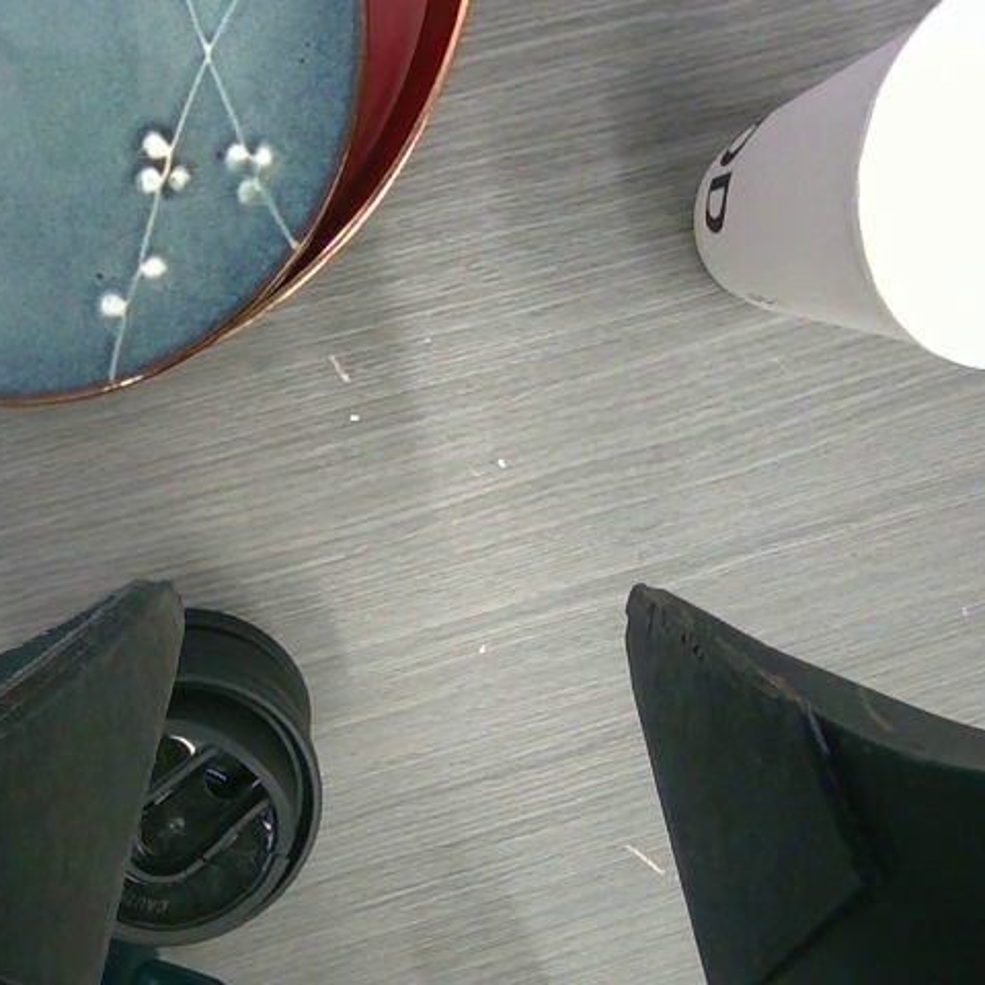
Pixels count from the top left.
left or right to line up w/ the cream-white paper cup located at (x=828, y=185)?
right

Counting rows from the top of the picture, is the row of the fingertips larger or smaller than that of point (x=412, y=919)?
smaller

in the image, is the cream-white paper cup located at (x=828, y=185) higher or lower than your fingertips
higher

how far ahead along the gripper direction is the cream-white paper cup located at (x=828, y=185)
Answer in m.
0.092 m

